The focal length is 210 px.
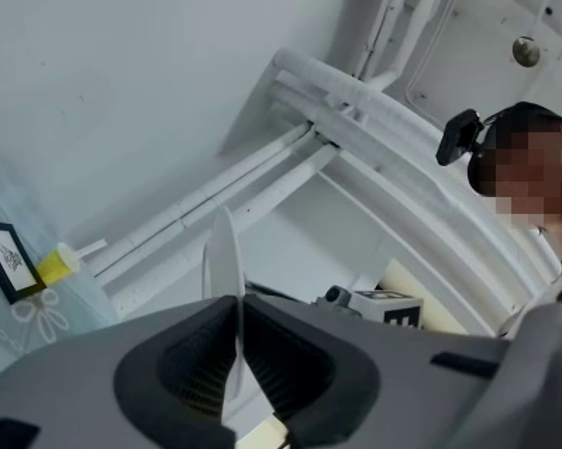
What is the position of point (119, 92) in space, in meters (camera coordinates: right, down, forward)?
(-0.523, -0.437, 0.486)

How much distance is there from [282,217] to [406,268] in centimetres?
71.8

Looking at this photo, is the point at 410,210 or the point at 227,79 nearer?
the point at 227,79

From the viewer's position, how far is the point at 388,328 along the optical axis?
3.28 inches

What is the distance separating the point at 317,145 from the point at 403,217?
65.5cm

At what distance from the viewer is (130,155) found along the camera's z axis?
70.0 cm

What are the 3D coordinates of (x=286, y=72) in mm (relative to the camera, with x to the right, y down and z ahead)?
(71, -888, 1081)

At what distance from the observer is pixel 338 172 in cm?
131.1

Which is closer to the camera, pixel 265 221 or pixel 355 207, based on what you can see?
pixel 265 221

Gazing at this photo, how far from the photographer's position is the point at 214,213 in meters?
0.81

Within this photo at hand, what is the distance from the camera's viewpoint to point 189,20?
48.7 cm

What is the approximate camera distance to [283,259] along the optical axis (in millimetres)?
998

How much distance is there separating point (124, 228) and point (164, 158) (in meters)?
0.45

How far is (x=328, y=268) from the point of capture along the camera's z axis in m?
1.03

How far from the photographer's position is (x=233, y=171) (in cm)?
89.6

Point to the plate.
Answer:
(227, 259)

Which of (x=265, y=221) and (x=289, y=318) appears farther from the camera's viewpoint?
(x=265, y=221)

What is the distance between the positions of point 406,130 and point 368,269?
0.66 meters
